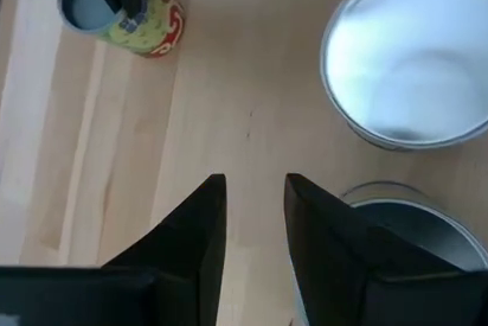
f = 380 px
Laterally, the white-topped can located at (424,53) lies away from the gripper tips by 6cm right.
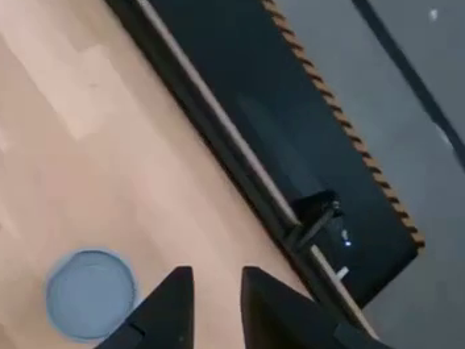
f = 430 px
Laterally, the blue lid located at (91,294) lies away from the gripper tips by 7cm left.
